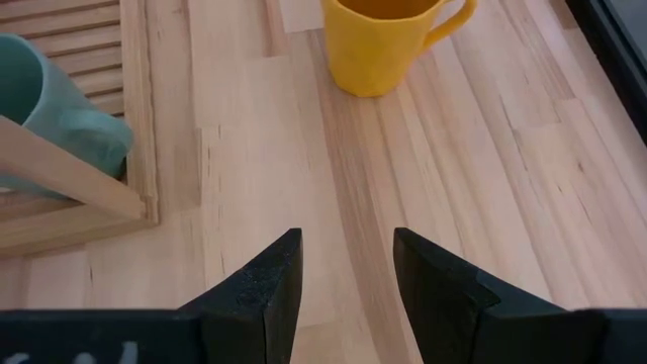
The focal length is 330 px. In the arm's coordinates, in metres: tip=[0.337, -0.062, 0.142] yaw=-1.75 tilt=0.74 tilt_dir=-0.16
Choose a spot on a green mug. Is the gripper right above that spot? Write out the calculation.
Green mug: pixel (45, 104)
Going straight down, the gripper lands at: (336, 281)
Offset right in the picture: about -0.167 m
Offset up in the picture: about 0.086 m
Picture right, in the arm's axes = (cos(yaw), sin(yaw)) = (cos(-1.75), sin(-1.75)) = (-0.178, -0.984)
Picture up, in the arm's axes = (-sin(yaw), cos(yaw)) = (0.984, -0.178)
Move = offset right * picture right + offset up * picture up = -0.167 * (-0.178, -0.984) + 0.086 * (0.984, -0.178) = (0.114, 0.149) m
Target = tip + move = (0.337, -0.062) + (0.114, 0.149) = (0.451, 0.087) m
Length of the move = sqrt(0.114^2 + 0.149^2) = 0.188 m
Lined up (within 0.02 m)? 0.188 >= 0.02, so no
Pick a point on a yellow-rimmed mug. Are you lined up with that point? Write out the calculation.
Yellow-rimmed mug: pixel (378, 33)
Going straight down, the gripper lands at: (336, 281)
Offset right in the picture: about 0.026 m
Offset up in the picture: about 0.151 m
Picture right, in the arm's axes = (cos(yaw), sin(yaw)) = (cos(-1.75), sin(-1.75)) = (-0.178, -0.984)
Picture up, in the arm's axes = (-sin(yaw), cos(yaw)) = (0.984, -0.178)
Move = offset right * picture right + offset up * picture up = 0.026 * (-0.178, -0.984) + 0.151 * (0.984, -0.178) = (0.144, -0.052) m
Target = tip + move = (0.337, -0.062) + (0.144, -0.052) = (0.481, -0.114) m
Length of the move = sqrt(0.144^2 + (-0.052)^2) = 0.153 m
Lined up (within 0.02 m)? 0.153 >= 0.02, so no
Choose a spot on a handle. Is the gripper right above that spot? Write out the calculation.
Handle: pixel (461, 16)
Going straight down, the gripper lands at: (336, 281)
Offset right in the picture: about 0.097 m
Offset up in the picture: about 0.193 m
Picture right, in the arm's axes = (cos(yaw), sin(yaw)) = (cos(-1.75), sin(-1.75)) = (-0.178, -0.984)
Picture up, in the arm's axes = (-sin(yaw), cos(yaw)) = (0.984, -0.178)
Move = offset right * picture right + offset up * picture up = 0.097 * (-0.178, -0.984) + 0.193 * (0.984, -0.178) = (0.173, -0.130) m
Target = tip + move = (0.337, -0.062) + (0.173, -0.130) = (0.510, -0.192) m
Length of the move = sqrt(0.173^2 + (-0.130)^2) = 0.216 m
Lined up (within 0.02 m)? 0.216 >= 0.02, so no
